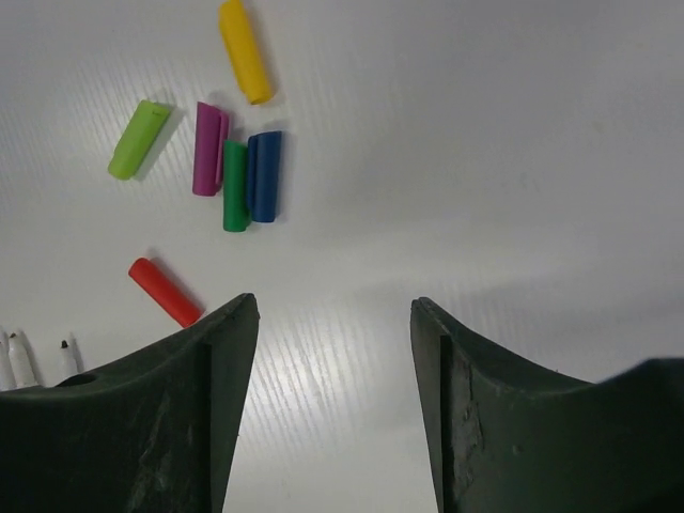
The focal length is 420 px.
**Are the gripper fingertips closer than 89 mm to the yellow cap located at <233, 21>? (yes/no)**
no

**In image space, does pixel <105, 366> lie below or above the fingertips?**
In the photo, pixel <105, 366> is below the fingertips.

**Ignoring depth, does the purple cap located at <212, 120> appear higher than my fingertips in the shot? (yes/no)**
Yes.

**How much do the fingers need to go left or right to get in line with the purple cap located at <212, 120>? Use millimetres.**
59 mm to the left, approximately.

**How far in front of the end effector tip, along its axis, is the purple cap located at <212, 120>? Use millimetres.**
I'd say 83 mm.

